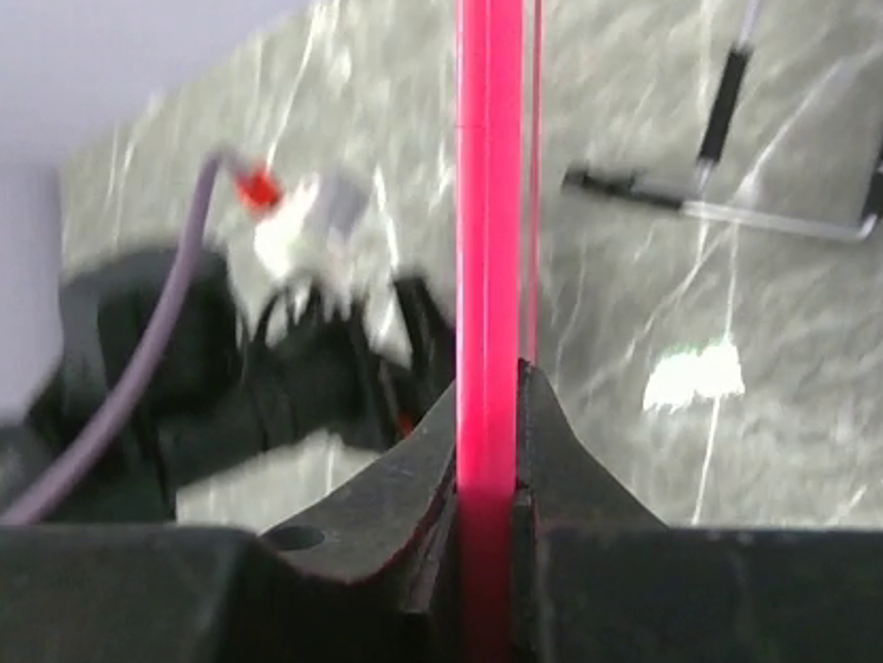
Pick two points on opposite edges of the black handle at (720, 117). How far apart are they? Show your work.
True span ~ 6.7 cm
Edge pixels: (708, 161), (741, 47)
Span in the image = sqrt((741 - 708)**2 + (161 - 47)**2) = 119 px
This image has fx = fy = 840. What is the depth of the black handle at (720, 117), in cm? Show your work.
Depth = focal length * true span / span in the image = 840 * 6.7 / 119 = 47.3 cm
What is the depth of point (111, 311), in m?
0.344
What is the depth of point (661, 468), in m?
0.477
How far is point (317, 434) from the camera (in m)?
0.436
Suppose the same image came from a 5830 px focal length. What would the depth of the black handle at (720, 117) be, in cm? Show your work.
Depth = focal length * true span / span in the image = 5830 * 6.7 / 119 = 328.2 cm
